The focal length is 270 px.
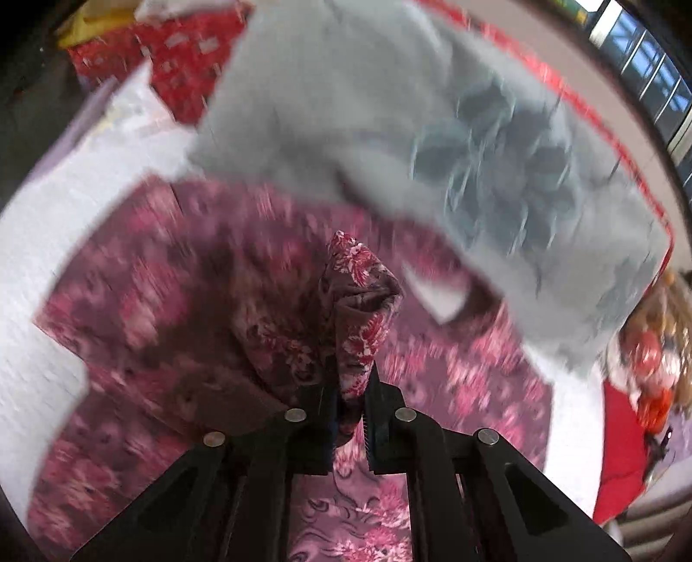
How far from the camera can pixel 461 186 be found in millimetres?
215

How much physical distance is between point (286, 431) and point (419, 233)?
0.19m

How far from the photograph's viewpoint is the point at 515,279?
0.24 m

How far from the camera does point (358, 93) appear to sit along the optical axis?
0.616 feet

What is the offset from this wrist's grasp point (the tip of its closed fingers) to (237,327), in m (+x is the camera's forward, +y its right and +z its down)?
(0.019, -0.065, -0.010)

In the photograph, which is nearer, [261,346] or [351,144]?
[261,346]

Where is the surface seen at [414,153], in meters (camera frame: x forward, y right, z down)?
(0.209, 0.059, -0.114)

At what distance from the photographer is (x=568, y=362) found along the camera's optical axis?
291 mm

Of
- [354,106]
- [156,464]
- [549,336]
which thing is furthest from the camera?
[549,336]

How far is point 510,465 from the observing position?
51mm

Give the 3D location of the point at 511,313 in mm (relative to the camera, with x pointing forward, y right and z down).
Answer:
(259, 184, 32)

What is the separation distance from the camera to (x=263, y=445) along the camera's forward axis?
0.06 metres

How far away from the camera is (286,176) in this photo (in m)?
0.22

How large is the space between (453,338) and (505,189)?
5.79 inches

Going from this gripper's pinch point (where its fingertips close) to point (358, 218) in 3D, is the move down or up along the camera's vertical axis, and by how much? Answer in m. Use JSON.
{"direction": "up", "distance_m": 0.087}

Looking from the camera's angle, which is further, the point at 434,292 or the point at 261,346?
the point at 434,292

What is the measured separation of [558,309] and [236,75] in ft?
1.42

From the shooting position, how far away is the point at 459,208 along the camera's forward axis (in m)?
0.22

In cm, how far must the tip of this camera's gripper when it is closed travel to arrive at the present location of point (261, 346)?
5.1

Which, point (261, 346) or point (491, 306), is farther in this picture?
point (491, 306)

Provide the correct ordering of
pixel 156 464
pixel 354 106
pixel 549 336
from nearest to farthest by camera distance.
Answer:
pixel 156 464, pixel 354 106, pixel 549 336

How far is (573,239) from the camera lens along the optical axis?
0.21 m

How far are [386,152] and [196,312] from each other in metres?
0.19

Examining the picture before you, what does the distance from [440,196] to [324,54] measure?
0.17 metres

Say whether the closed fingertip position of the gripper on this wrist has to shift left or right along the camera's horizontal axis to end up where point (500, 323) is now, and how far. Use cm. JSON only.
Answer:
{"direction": "right", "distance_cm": 13.9}

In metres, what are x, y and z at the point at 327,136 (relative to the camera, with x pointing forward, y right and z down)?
(0.201, -0.016, -0.124)

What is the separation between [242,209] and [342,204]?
8.3 centimetres
